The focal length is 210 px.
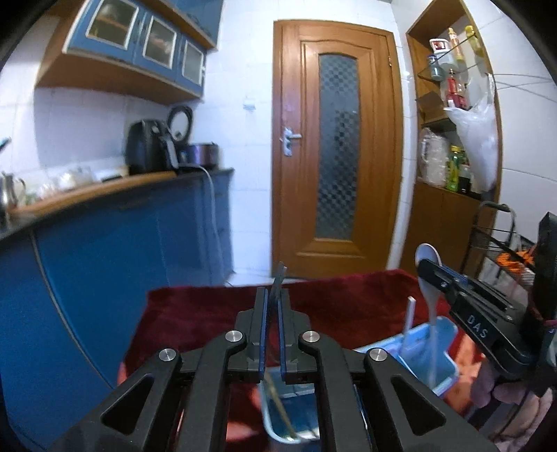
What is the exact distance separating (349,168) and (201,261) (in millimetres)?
1041

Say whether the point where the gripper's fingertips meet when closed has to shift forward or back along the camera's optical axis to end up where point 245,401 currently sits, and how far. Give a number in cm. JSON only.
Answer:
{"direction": "forward", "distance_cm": 5.8}

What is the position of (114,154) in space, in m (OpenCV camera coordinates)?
(-0.877, -0.460, 0.879)

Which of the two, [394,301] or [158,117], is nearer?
[394,301]

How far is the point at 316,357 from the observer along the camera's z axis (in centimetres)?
6.9

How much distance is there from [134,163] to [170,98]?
625mm

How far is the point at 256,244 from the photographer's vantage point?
5.029 ft

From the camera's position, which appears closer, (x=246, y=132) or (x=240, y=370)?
(x=240, y=370)

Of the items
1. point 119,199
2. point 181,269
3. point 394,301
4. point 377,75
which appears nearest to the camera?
point 394,301

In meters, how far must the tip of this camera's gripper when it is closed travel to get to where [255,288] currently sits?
0.290

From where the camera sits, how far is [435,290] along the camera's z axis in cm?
16.1

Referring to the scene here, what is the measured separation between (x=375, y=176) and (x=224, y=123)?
1.053 metres

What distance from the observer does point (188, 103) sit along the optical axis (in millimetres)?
1229

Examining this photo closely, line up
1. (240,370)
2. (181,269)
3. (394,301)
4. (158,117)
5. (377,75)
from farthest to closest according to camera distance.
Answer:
(158,117)
(377,75)
(181,269)
(394,301)
(240,370)

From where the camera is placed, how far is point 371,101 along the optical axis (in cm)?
106.4

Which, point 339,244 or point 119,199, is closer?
point 119,199

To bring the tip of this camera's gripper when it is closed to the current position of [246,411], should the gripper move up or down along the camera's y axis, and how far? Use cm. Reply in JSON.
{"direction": "down", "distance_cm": 15.4}

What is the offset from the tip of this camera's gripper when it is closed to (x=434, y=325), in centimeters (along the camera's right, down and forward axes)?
(16.1, 5.2, 2.6)

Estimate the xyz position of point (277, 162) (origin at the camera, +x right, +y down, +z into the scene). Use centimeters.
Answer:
(2.1, -47.2, 129.0)

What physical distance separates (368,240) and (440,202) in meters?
0.626

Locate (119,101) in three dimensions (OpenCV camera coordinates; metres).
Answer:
(-0.867, -0.768, 0.782)

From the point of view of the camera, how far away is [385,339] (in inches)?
10.64

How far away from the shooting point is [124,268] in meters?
0.537

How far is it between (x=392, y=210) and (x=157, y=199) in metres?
1.356

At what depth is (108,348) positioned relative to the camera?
0.430 meters

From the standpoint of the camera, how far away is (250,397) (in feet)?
0.638

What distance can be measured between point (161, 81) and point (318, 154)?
1.021m
